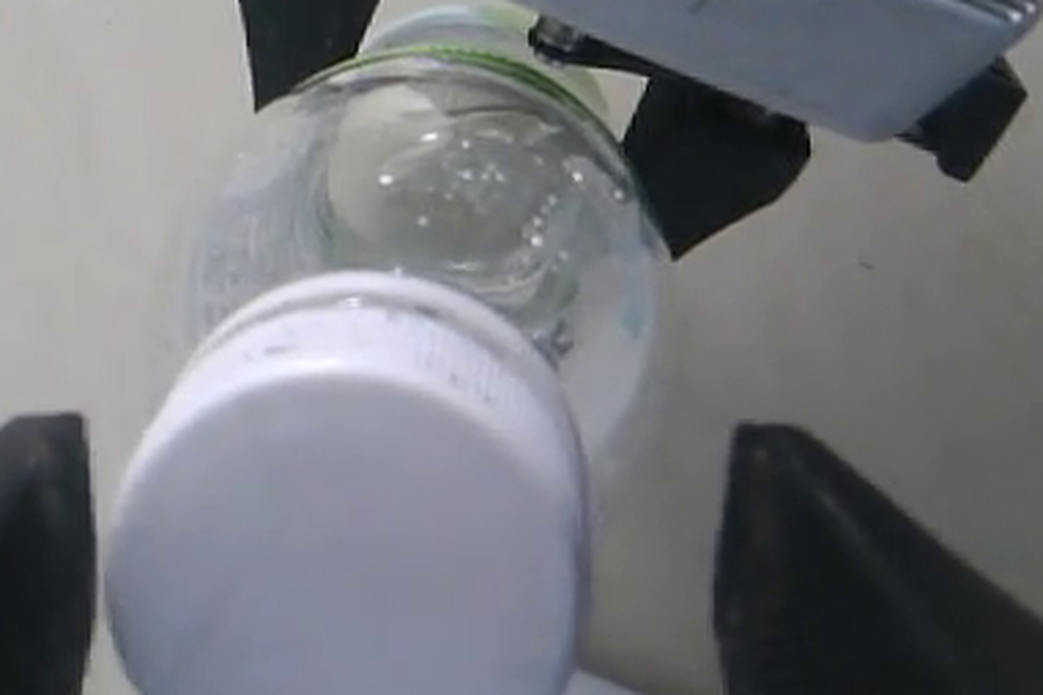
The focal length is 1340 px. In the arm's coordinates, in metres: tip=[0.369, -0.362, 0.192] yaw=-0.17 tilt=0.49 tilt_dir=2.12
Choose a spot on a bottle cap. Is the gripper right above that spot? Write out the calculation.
Bottle cap: pixel (349, 567)
Where the gripper would land: (423, 520)
Gap right in the image ≈ 0.000 m
Gap up in the image ≈ 0.001 m
Image right, in the arm's axes = (cos(yaw), sin(yaw)) = (cos(-0.17), sin(-0.17)) = (0.986, -0.169)
Image up, in the arm's axes = (-sin(yaw), cos(yaw)) = (0.169, 0.986)
Move = gap right × image right + gap up × image up = 0.000 × (0.986, -0.169) + 0.001 × (0.169, 0.986) = (0.000, 0.001) m
Goal = tip + move = (0.369, -0.362) + (0.000, 0.001) = (0.369, -0.361) m
Length of the move = √(0.000² + 0.001²) = 0.001 m
Lined up (within 0.02 m)? 0.001 < 0.02, so yes
